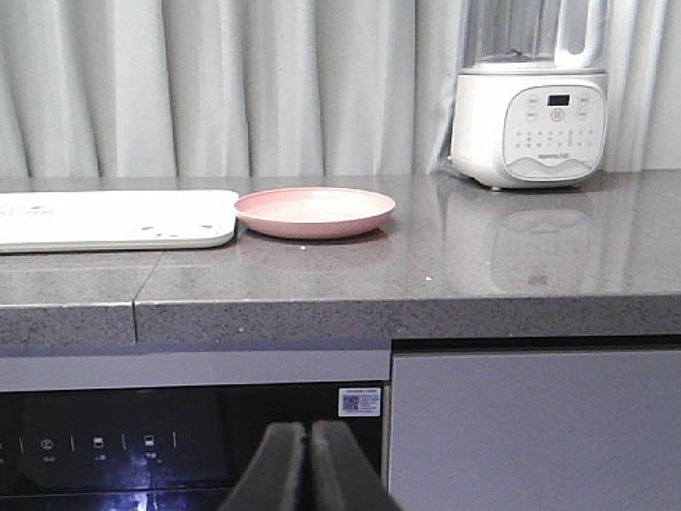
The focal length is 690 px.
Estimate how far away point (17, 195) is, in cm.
97.5
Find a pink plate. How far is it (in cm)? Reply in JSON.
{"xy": [359, 215], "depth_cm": 85.6}
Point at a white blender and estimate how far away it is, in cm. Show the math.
Position in the image: (529, 100)
Edge pixels: (456, 87), (604, 89)
Size in pixels = √((604 − 456)² + (89 − 87)²) = 148 px
Physical size ≈ 21.7 cm
Distance from the camera = focal length × physical size / size in pixels = 690 × 21.7 / 148 = 101.2 cm
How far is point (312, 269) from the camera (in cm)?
70.2
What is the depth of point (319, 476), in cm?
9.4
